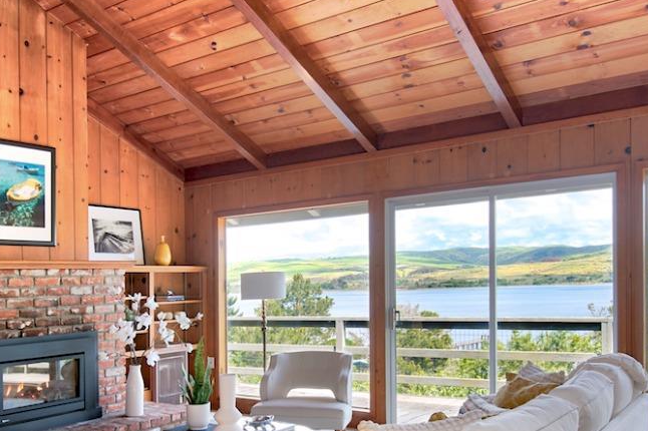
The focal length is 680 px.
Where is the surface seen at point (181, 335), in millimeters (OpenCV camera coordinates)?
(-1477, 1239, 6767)

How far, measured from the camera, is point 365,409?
5865 millimetres

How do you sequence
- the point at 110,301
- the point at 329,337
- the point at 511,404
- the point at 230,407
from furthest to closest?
1. the point at 329,337
2. the point at 110,301
3. the point at 230,407
4. the point at 511,404

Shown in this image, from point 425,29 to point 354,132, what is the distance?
1202mm

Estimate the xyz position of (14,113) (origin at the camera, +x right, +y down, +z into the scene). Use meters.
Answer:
(-2.17, -0.69, 4.70)

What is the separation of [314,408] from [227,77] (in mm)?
2658

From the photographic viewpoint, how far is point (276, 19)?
473 cm

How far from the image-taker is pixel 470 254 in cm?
558

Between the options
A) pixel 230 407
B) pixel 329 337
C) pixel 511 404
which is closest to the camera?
pixel 511 404

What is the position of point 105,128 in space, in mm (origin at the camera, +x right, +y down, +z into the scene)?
(-2066, -791, 6383)

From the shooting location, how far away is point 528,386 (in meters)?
2.90

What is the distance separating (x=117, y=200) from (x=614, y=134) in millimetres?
4231

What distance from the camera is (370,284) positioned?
19.5 ft

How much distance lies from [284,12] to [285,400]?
268 centimetres

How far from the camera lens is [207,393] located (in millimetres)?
3632

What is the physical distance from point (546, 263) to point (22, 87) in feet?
13.3

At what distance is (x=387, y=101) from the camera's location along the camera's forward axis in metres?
5.52

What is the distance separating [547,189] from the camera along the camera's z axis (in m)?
5.32

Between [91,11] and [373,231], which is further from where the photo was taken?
[373,231]

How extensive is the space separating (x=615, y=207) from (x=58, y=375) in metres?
4.11

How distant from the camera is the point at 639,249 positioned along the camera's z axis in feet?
16.0

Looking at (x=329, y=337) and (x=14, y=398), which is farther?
(x=329, y=337)
